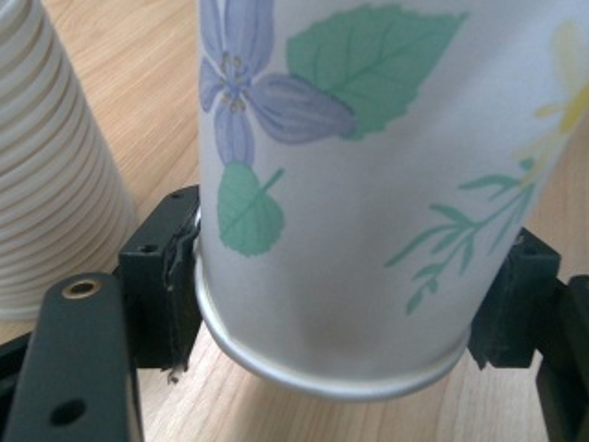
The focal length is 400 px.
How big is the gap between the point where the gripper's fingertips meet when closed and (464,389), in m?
0.078

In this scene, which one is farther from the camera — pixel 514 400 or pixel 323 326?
pixel 514 400

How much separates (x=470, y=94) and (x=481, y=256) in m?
0.028

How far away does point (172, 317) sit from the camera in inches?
3.10

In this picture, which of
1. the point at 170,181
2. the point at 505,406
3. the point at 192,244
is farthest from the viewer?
the point at 170,181

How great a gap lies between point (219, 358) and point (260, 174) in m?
0.107

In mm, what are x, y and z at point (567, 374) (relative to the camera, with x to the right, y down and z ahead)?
(47, 26, 68)

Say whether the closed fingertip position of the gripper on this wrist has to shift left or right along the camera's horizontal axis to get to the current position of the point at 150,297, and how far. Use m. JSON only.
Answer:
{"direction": "left", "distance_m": 0.039}

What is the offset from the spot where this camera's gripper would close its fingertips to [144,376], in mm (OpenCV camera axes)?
(-63, 48, 25)

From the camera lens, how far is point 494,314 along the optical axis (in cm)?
7.8

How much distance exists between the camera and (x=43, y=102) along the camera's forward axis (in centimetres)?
10.2

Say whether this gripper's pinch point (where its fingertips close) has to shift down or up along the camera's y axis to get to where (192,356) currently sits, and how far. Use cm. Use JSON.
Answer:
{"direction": "down", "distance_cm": 4.2}

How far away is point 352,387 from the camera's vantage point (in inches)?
2.87

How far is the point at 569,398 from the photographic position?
0.066 metres

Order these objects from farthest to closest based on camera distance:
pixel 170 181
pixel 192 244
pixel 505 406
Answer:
pixel 170 181, pixel 505 406, pixel 192 244

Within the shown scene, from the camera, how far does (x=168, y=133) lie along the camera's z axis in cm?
21.0

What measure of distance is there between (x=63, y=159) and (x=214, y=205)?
74mm

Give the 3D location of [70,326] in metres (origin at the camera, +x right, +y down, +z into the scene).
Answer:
(-0.035, 0.016, 0.061)

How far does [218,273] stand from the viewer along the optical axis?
0.072 m

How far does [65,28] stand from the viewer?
26.3 centimetres

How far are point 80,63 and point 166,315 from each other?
0.227 metres

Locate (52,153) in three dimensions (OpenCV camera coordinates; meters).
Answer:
(-0.067, -0.019, 0.109)

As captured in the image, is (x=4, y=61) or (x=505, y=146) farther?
(x=4, y=61)

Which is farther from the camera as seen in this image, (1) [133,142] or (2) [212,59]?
(1) [133,142]

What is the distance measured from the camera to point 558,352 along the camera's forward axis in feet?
0.232

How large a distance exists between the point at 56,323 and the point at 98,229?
8.6 centimetres

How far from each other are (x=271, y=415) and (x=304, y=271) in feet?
0.304
